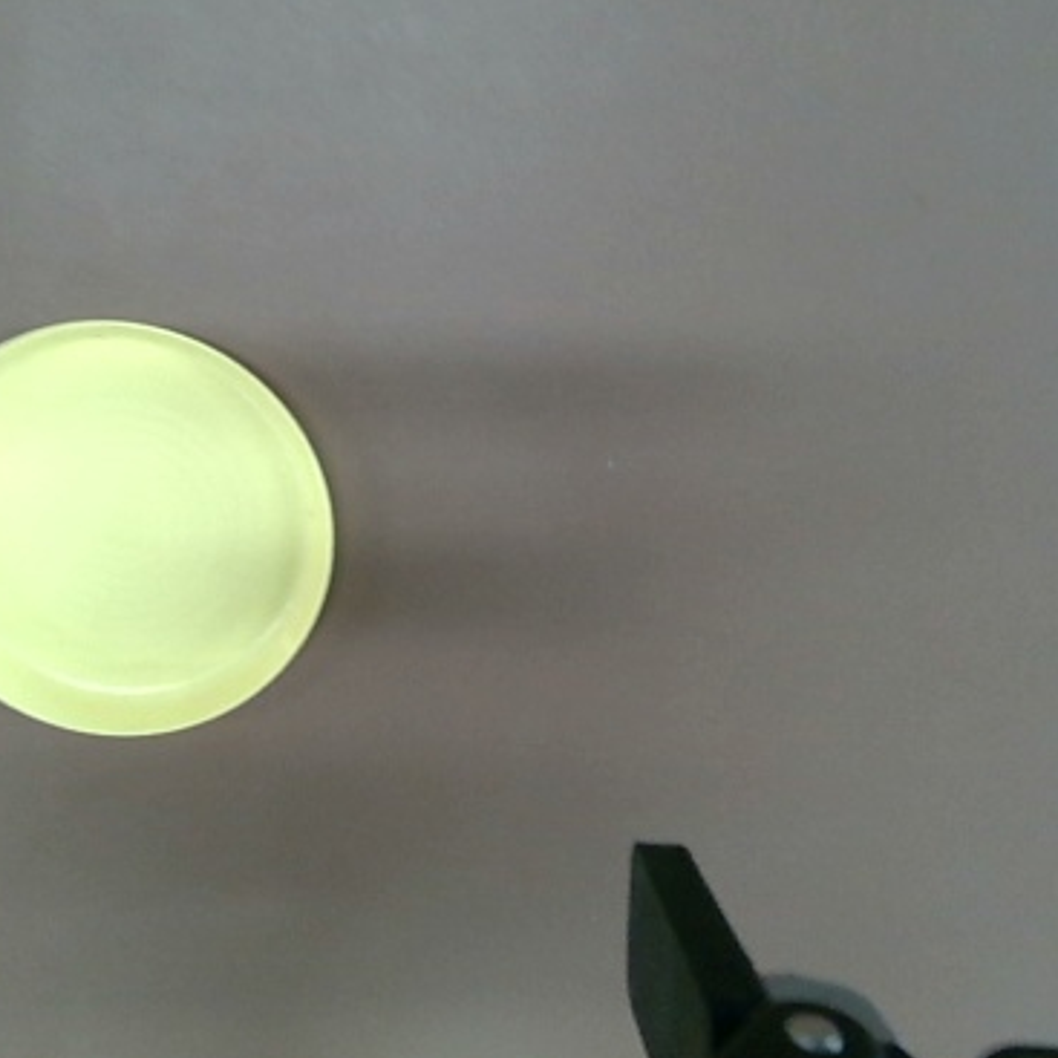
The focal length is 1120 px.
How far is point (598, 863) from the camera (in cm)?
53.4
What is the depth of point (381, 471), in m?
0.49
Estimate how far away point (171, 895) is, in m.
0.54
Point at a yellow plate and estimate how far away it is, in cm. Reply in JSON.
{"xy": [110, 500], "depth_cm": 48.6}
